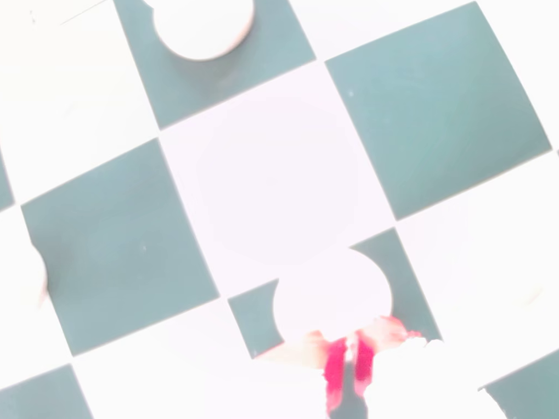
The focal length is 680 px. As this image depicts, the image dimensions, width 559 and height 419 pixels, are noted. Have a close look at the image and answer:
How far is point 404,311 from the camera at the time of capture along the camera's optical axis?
0.131 m

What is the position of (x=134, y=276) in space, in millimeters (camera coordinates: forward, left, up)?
(139, 30, -14)

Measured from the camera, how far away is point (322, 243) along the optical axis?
0.443 ft

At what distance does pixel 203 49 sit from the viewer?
140mm

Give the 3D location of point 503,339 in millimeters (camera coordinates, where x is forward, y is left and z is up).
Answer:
(128, -45, -26)

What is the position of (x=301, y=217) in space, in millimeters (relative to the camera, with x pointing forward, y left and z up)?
(136, -4, -2)

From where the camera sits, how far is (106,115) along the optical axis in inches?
5.70

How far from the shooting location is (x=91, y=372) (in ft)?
0.454

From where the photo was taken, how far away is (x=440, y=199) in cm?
13.3

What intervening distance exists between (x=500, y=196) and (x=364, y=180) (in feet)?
0.092

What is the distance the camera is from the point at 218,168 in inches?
5.51

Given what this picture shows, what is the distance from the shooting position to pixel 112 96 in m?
0.145

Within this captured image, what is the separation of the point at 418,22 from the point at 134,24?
64mm

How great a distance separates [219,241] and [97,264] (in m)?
0.028

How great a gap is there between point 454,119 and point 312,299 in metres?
0.046

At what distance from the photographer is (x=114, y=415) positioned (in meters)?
0.136

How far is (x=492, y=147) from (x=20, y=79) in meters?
0.109

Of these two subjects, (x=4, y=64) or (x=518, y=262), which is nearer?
(x=518, y=262)

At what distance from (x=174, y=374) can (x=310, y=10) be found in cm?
8.2
